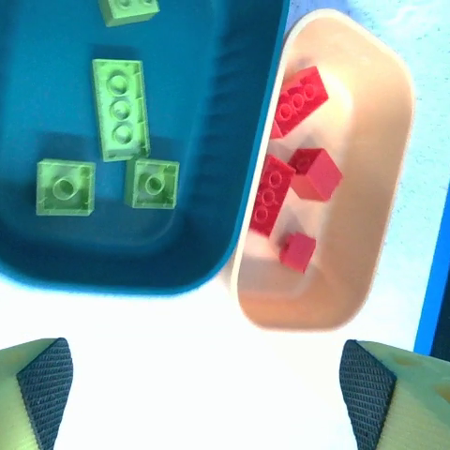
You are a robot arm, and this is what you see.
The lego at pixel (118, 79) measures 1.3 inches across.
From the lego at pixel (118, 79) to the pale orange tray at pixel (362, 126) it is 9.6 inches.
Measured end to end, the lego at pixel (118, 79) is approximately 2.5 inches.
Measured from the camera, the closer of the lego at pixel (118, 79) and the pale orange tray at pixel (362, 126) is the lego.
